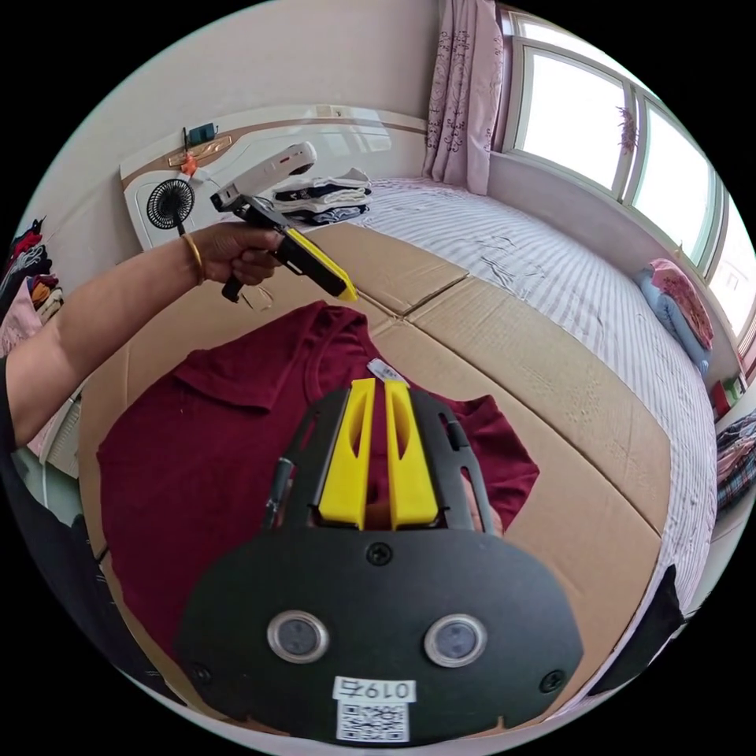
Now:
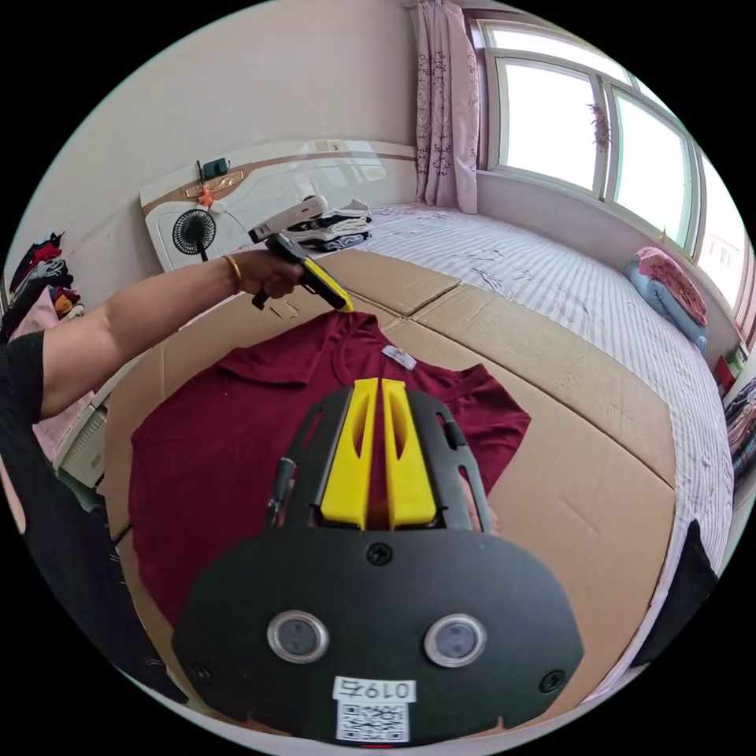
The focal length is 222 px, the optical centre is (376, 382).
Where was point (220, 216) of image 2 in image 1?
[202, 184]
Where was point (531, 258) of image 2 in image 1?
[544, 252]
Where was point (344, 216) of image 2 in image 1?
[340, 186]
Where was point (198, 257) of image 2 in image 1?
[174, 231]
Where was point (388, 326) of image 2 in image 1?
[379, 328]
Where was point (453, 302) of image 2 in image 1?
[458, 299]
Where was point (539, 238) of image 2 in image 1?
[550, 229]
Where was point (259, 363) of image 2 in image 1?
[219, 374]
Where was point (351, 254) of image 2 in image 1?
[344, 229]
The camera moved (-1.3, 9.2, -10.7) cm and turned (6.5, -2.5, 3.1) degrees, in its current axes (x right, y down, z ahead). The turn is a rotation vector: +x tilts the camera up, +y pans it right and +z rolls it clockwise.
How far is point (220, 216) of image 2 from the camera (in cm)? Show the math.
Same point in image 1: (202, 184)
Lens distortion: too large to triangulate
Depth ≈ 103.2 cm
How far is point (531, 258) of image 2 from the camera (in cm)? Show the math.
Same point in image 1: (544, 252)
Lens distortion: too large to triangulate
Depth ≈ 110.2 cm
